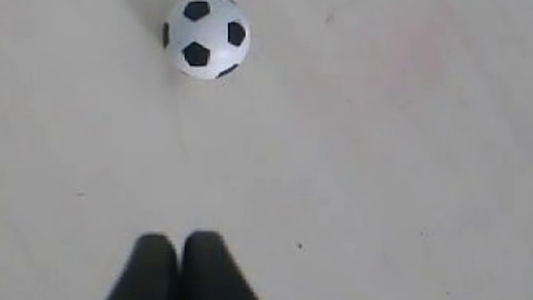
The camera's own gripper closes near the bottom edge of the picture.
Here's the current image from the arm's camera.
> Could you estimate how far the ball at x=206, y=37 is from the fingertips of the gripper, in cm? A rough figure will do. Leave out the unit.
19
